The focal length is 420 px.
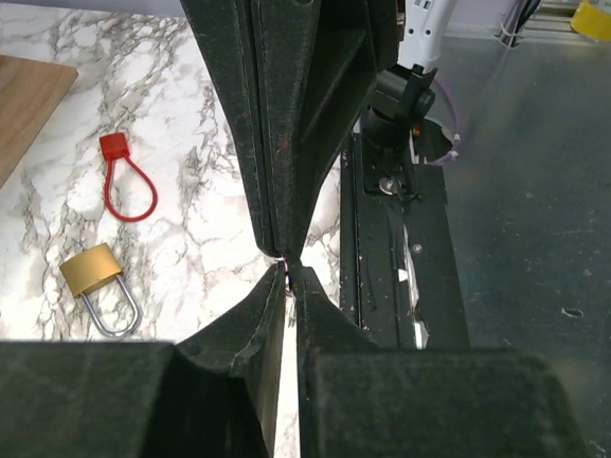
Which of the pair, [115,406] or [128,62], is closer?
[115,406]

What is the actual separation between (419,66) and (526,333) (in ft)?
1.088

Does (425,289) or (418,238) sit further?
(418,238)

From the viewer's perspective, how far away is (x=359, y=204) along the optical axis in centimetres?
55.6

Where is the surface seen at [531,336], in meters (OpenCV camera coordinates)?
(0.261, 0.125, 0.475)

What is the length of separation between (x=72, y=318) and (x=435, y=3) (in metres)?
0.515

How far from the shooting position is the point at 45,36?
68.7cm

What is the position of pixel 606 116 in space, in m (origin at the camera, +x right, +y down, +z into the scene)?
(0.494, -0.184, 0.666)

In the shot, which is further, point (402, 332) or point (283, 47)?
point (402, 332)

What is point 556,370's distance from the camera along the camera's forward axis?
1.495 ft

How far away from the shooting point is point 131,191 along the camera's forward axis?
1.785ft

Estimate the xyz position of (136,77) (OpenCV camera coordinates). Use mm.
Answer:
(-268, -239, 651)

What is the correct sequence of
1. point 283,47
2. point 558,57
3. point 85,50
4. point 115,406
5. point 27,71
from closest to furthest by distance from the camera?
point 115,406 → point 283,47 → point 27,71 → point 85,50 → point 558,57

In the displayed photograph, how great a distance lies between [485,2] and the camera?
2.356 ft

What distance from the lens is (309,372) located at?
0.033 m

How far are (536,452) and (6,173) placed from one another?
66.1 cm

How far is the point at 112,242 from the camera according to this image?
50.6 cm

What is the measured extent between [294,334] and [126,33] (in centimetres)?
77.7

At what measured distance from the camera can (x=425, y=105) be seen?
19.29 inches

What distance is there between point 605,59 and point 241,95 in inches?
34.87

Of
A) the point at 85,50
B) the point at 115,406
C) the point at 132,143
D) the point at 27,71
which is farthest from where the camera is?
the point at 85,50

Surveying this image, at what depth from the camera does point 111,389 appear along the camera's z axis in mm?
31

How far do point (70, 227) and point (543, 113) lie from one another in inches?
28.31
